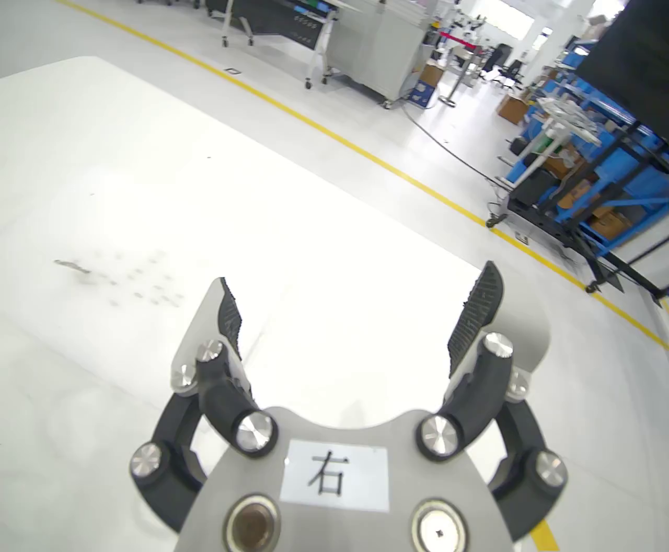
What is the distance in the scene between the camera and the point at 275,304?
0.29 metres

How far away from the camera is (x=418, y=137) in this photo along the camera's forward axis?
259.2cm

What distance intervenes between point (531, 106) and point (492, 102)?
2.491 ft

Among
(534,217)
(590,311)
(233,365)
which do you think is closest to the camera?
(233,365)

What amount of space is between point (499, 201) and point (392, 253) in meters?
2.42

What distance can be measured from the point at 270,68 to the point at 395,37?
1.29 m

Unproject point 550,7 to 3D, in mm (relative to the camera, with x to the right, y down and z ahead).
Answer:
(4045, -4962, 4214)

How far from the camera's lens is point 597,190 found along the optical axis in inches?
72.41

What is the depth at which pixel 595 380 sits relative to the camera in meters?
1.32

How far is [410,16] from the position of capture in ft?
7.13

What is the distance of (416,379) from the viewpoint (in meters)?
0.29

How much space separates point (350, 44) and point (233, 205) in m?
3.10

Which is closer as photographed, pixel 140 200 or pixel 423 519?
pixel 423 519

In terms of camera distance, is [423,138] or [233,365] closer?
[233,365]

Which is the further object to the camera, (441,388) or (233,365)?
(441,388)

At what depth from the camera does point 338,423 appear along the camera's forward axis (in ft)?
0.79

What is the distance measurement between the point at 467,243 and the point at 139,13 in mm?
4424

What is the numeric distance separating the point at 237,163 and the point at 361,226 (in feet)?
0.78

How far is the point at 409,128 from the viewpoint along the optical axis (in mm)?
2668

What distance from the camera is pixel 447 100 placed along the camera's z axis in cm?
365.5

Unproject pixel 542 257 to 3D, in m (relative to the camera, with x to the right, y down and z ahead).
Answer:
(1.572, -0.039, 1.896)

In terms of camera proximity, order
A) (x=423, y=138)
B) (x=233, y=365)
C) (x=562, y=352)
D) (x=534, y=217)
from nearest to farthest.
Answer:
(x=233, y=365)
(x=562, y=352)
(x=534, y=217)
(x=423, y=138)

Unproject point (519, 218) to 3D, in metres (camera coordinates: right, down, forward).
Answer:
(1.594, -0.395, 2.190)
